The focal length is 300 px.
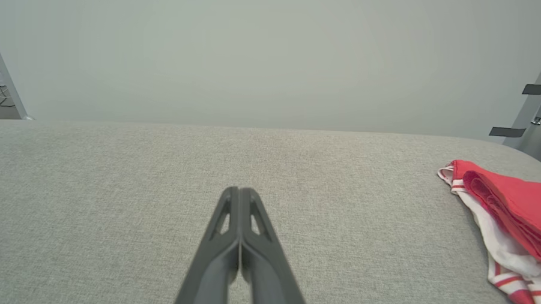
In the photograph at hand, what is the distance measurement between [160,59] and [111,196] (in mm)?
432

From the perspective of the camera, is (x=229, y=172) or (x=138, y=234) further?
(x=229, y=172)

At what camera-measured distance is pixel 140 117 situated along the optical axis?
71.9 centimetres

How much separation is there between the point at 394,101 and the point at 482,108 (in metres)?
0.170

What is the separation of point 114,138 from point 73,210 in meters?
0.161

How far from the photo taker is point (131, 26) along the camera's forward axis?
601 millimetres

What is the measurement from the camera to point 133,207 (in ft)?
0.924

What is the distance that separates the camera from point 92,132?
17.04 inches

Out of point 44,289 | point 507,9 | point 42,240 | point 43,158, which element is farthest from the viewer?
point 507,9

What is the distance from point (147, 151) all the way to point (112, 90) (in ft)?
1.341

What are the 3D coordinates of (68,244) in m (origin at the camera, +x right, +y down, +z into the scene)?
(-0.180, 0.083, 0.236)

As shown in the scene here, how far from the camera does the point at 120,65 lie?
2.132 feet

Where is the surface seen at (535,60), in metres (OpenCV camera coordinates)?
(0.481, -0.167, 0.594)

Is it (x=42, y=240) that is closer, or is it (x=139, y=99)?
(x=42, y=240)

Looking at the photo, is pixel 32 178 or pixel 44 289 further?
pixel 32 178

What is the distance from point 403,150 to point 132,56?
570mm

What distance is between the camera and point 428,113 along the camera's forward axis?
2.164 feet

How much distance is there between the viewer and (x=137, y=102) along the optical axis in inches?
27.44

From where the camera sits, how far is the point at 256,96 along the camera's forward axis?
663 millimetres

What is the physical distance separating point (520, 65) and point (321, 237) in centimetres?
58.0

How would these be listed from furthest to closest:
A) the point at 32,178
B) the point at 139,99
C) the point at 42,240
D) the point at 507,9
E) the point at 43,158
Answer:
the point at 139,99, the point at 507,9, the point at 43,158, the point at 32,178, the point at 42,240

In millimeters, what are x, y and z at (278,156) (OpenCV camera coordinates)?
(10, 7, 386)

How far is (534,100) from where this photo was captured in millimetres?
637
